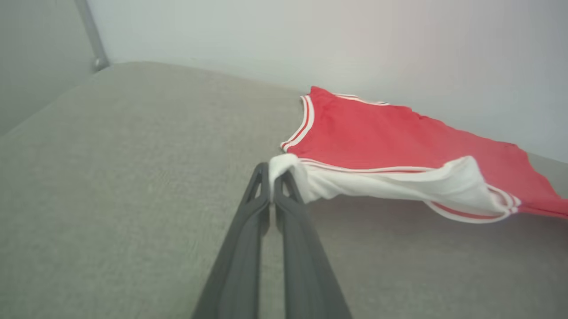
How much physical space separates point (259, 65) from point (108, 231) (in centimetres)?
47.6

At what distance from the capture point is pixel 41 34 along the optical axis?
1.308 ft

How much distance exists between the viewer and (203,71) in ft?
1.302

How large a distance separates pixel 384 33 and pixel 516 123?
0.444 m

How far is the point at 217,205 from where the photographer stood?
8.15 inches

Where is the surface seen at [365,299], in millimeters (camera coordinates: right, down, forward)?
(68, 121, 175)

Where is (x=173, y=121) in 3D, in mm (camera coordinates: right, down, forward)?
(-140, -39, 279)

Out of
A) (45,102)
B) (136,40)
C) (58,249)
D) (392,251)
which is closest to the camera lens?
(58,249)

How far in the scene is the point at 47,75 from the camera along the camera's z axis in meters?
0.434

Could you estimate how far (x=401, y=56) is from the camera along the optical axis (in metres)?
0.483

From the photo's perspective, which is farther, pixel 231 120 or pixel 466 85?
pixel 466 85

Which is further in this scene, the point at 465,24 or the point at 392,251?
the point at 465,24

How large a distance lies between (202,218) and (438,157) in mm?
335

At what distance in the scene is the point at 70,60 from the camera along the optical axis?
0.477 metres

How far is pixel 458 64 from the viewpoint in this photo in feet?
1.555

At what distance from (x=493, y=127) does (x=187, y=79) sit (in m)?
0.751

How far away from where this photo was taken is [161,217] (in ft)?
0.622

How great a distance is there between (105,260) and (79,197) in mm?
69

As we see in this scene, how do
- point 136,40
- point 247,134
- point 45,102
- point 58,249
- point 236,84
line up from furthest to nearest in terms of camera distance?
point 136,40 > point 45,102 > point 236,84 > point 247,134 > point 58,249

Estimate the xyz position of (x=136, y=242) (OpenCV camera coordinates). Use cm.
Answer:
(-11.8, 7.3, 17.3)

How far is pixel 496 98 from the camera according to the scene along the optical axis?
0.509 m

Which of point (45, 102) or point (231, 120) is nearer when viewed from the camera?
point (231, 120)

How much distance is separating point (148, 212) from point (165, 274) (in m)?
0.058
